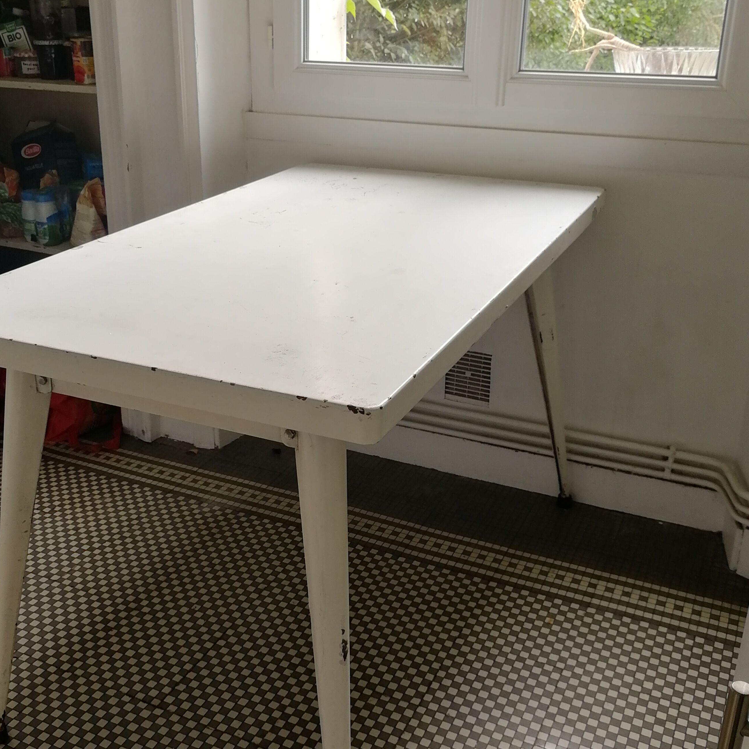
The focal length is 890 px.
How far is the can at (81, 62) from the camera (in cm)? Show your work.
Endpoints: (80, 34), (85, 84)
Real size ≈ 12.9 cm
Size in the image = √((85 - 80)² + (84 - 34)²) = 50 px
Distance from the camera = focal length · real size / size in the image = 890 · 12.9 / 50 = 229.6 cm
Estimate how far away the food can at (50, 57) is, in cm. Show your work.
Endpoints: (53, 39), (53, 79)
Real size ≈ 10.9 cm
Size in the image = 79 - 39 = 40 px
Distance from the camera = focal length · real size / size in the image = 890 · 10.9 / 40 = 242.5 cm
